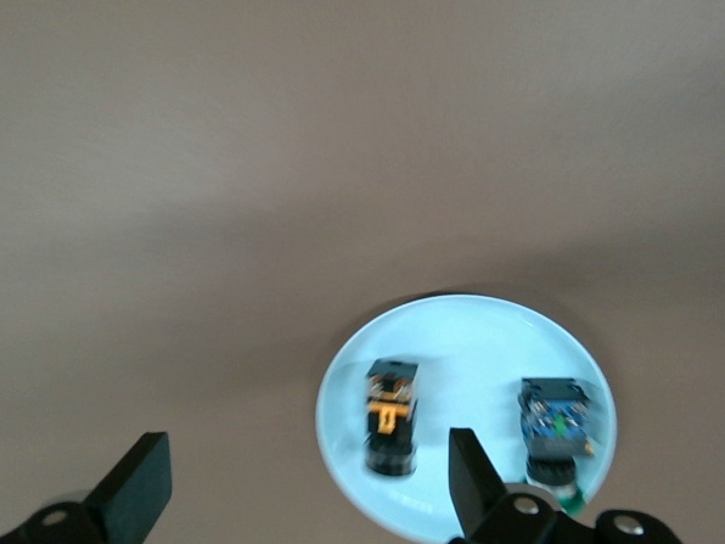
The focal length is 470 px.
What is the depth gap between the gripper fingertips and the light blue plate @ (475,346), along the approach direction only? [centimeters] 13.2 cm.
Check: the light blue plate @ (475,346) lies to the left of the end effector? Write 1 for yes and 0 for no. 0
